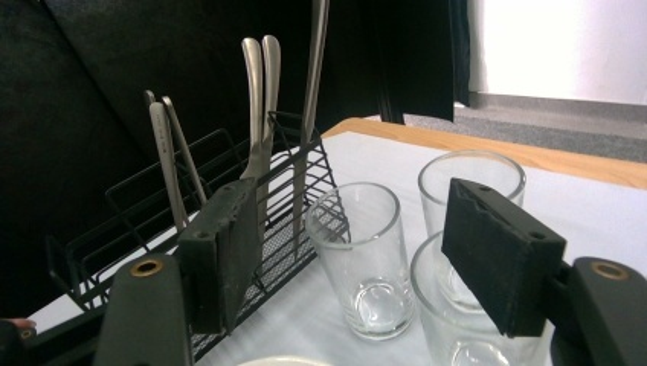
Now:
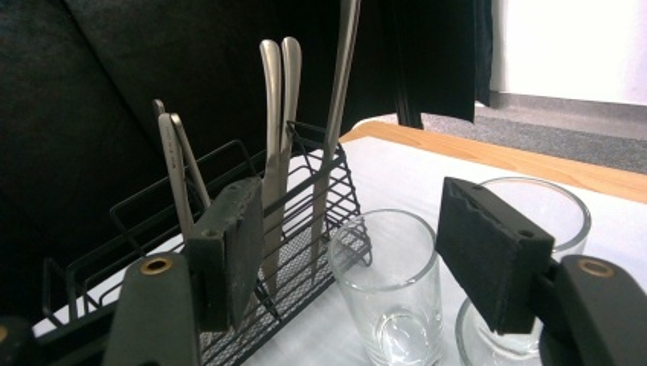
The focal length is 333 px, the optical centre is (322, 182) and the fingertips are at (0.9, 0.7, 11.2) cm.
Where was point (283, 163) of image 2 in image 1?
[265, 151]
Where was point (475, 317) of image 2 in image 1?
[441, 280]
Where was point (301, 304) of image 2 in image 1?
[285, 278]
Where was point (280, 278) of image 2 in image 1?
[264, 251]
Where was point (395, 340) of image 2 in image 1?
[372, 307]
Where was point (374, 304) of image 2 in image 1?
[352, 276]
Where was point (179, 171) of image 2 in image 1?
[169, 156]
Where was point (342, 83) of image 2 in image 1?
[315, 72]
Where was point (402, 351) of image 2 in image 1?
[377, 316]
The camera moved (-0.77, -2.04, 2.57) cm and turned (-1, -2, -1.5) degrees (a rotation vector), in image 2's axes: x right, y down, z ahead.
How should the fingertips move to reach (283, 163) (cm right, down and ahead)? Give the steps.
In image 1: (265, 151)
Lens distortion: small
Corrected for the turn = (265, 151) rotated by (1, 2, 1.5) degrees = (278, 144)
Parallax in y = 144 - 163 = -19 px
Pixels from centre = 144 - 182 = -38 px
Depth = (focal length × move down - pixels from centre × move ahead) / parallax = (333 × (-2.04) - (-38) × 2.57) / (-19) = (-679.32 - (-97.66)) / (-19) = -581.66 / (-19) = 30.6 cm
Right of the camera = (x - centre x) × depth / focal length = (283 - 322) × 30.6 / 333 = -3.6 cm
Down from the camera = (y - centre y) × depth / focal length = (163 - 182) × 30.6 / 333 = -1.7 cm
Offset = (right, down, depth) - fingertips = (-3.6, -1.7, 30.6) - (0.9, 0.7, 11.2) = (-4.5, -2.4, 19.4) cm
Is that point where the fingertips would close? no
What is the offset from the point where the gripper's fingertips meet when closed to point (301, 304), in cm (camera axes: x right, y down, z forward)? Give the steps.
In image 1: (285, 278)
Lens distortion: small
Corrected for the turn = (285, 278) rotated by (1, 2, 1.5) degrees = (294, 271)
Parallax in y = 271 - 304 = -33 px
Pixels from centre = 271 - 182 = 89 px
Depth = (focal length × move down - pixels from centre × move ahead) / parallax = (333 × (-2.04) - 89 × 2.57) / (-33) = (-679.32 - 228.73) / (-33) = -908.05 / (-33) = 27.5 cm
Right of the camera = (x - centre x) × depth / focal length = (301 - 322) × 27.5 / 333 = -1.7 cm
Down from the camera = (y - centre y) × depth / focal length = (304 - 182) × 27.5 / 333 = 10.1 cm
Offset = (right, down, depth) - fingertips = (-1.7, 10.1, 27.5) - (0.9, 0.7, 11.2) = (-2.6, 9.4, 16.3) cm
Is that point where the fingertips would close? no
